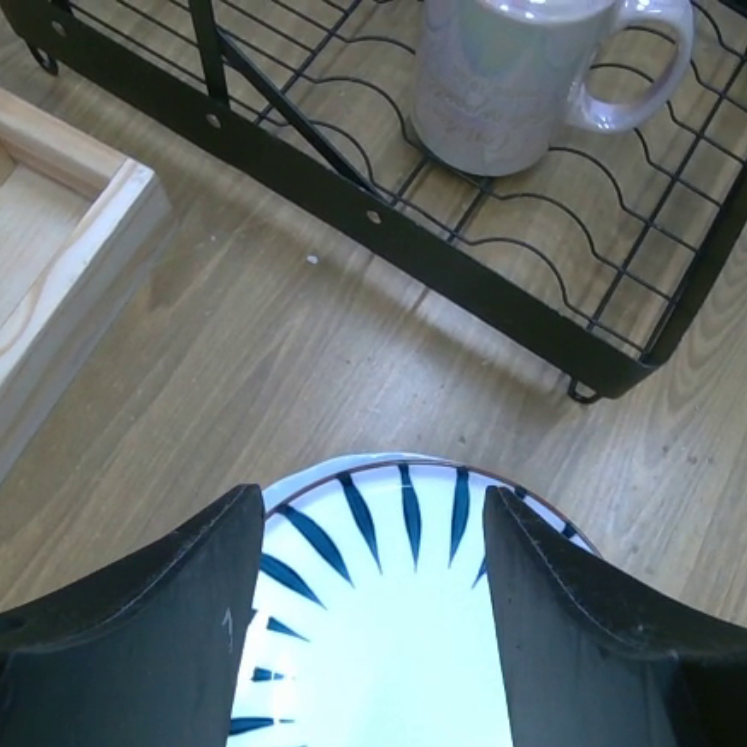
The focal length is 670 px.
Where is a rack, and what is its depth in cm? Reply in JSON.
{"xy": [588, 255], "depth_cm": 39.6}
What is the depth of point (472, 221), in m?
0.395
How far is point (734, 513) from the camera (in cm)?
36.7
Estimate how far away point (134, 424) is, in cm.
34.9
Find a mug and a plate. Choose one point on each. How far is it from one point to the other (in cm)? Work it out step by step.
Mug: pixel (501, 64), depth ≈ 30.0 cm
Plate: pixel (371, 701), depth ≈ 29.0 cm
Offset across the image ≈ 28.9 cm
Depth offset = 30.0 - 29.0 = 1.0 cm
Total distance = sqrt(offset across the image^2 + depth offset^2) = sqrt(28.9^2 + 1.0^2) = 28.9 cm
